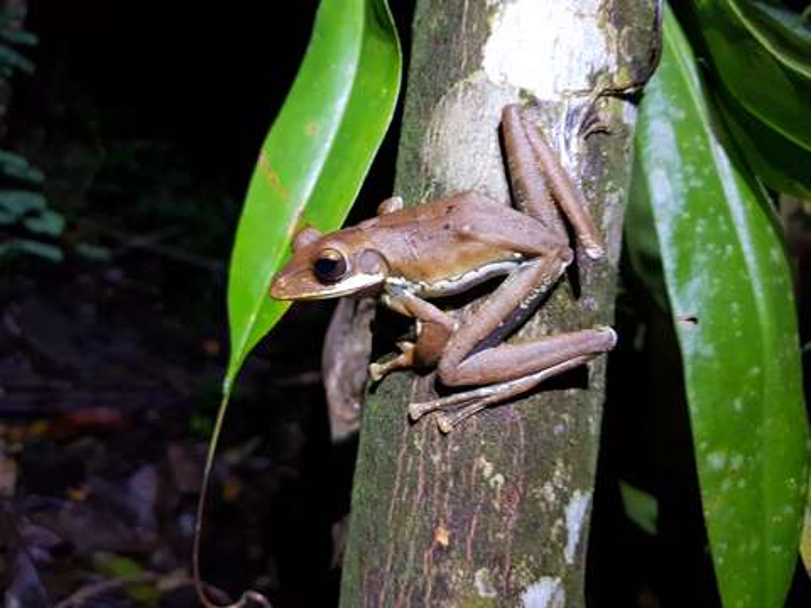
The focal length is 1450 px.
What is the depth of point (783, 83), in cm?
32.4
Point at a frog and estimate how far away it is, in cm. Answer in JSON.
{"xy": [460, 266], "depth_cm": 30.4}
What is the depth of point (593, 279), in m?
0.298
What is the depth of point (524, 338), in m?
0.296
